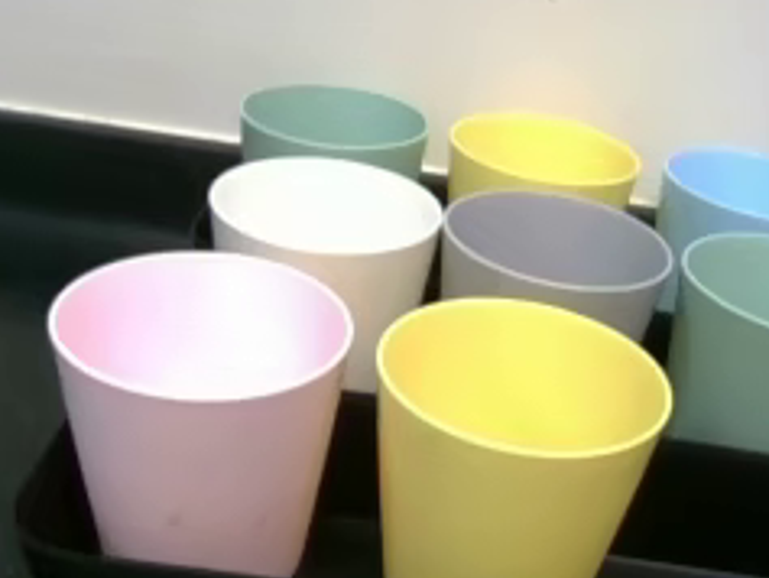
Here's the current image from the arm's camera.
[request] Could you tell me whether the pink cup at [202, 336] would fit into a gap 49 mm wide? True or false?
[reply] false
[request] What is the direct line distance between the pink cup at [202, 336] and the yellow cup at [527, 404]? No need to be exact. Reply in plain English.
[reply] The segment joining the pink cup at [202, 336] and the yellow cup at [527, 404] has a length of 95 mm.
